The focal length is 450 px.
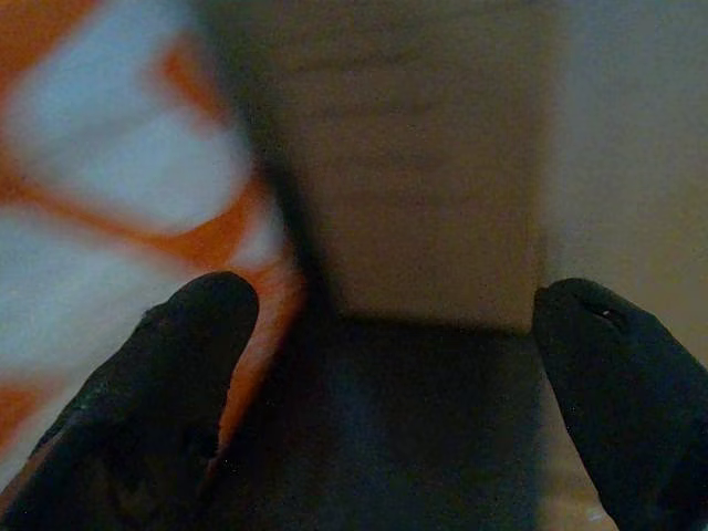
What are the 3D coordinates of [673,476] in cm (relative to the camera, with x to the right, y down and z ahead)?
(4.2, 2.7, 6.0)

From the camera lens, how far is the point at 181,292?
0.083 metres

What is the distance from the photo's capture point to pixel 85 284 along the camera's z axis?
0.211m

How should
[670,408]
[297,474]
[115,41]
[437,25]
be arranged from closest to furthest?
[670,408] < [115,41] < [437,25] < [297,474]

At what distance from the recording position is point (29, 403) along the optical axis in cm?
20.1

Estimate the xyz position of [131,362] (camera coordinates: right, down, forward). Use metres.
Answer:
(-0.034, 0.013, 0.065)

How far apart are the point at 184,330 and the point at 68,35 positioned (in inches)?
7.77

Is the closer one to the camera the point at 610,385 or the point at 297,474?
the point at 610,385

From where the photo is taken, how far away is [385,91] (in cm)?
32.1

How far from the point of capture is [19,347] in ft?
0.633

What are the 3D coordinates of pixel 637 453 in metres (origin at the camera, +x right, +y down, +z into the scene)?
(0.042, 0.026, 0.066)

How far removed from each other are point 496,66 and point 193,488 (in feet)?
0.959

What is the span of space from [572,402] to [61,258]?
0.214 m

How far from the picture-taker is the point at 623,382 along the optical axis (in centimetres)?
7.0

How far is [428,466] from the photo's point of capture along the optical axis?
1.037ft

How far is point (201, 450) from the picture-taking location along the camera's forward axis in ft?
0.246

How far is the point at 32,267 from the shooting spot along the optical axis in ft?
0.625

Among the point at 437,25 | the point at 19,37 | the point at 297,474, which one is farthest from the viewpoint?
the point at 297,474

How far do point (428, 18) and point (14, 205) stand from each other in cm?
25.0

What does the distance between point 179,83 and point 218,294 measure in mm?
217

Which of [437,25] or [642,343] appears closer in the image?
[642,343]

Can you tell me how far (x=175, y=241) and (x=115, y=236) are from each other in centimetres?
3.9

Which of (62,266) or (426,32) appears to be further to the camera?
(426,32)
